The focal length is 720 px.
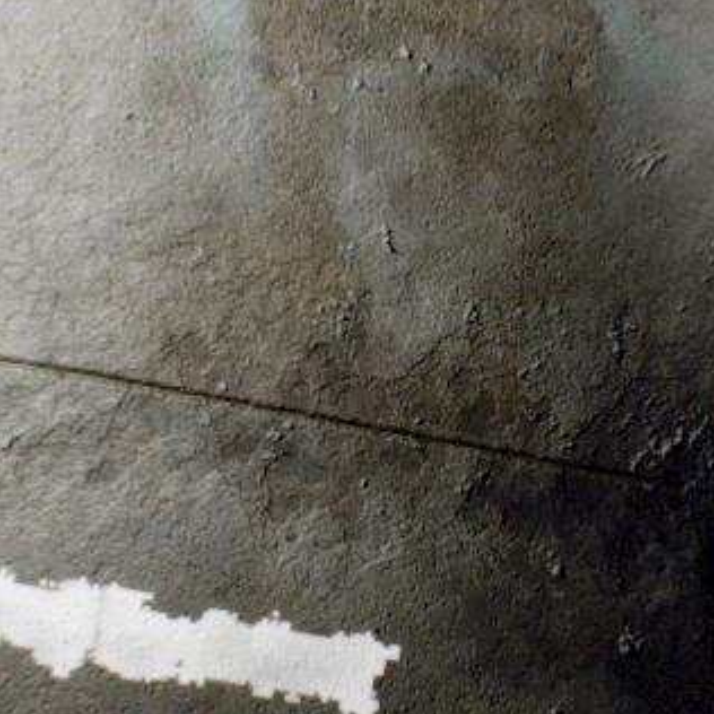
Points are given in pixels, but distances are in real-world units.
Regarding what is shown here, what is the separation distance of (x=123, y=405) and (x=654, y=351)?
3.50 feet

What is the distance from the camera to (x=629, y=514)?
1.38 meters

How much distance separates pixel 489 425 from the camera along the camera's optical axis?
143 cm

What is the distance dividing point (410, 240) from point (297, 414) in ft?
1.38

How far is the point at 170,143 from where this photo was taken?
151cm

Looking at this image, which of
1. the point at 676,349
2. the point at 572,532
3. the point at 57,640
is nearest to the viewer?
the point at 57,640

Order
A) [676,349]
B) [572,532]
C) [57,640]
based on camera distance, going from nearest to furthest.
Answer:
[57,640] → [572,532] → [676,349]

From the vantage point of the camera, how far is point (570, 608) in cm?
131

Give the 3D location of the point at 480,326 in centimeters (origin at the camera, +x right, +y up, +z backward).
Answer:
(26, 5, -147)

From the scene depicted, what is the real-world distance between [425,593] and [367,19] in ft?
3.69

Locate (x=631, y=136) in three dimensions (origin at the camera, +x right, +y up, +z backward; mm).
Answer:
(564, 440, -1495)

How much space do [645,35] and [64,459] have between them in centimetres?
140

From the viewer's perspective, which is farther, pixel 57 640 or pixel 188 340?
pixel 188 340

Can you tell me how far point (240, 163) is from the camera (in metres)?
1.51

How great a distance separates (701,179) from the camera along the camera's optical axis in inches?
58.7

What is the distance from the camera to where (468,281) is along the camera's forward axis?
4.87ft

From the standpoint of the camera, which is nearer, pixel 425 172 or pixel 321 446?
pixel 321 446

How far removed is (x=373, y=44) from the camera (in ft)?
4.94

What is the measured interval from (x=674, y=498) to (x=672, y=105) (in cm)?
80

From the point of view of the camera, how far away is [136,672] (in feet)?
4.05

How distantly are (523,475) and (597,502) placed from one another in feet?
0.52

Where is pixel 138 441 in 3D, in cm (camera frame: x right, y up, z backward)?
(-41, -17, -139)

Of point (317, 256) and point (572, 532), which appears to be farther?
point (317, 256)
